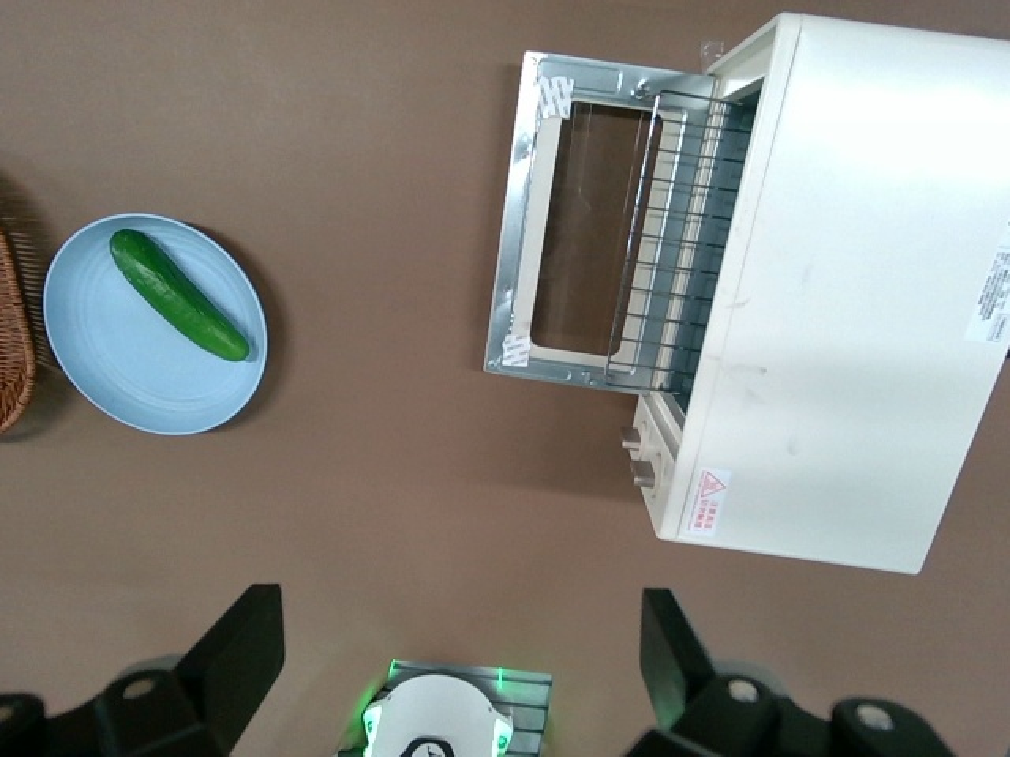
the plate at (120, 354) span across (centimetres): 22.7
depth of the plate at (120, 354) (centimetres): 63.0
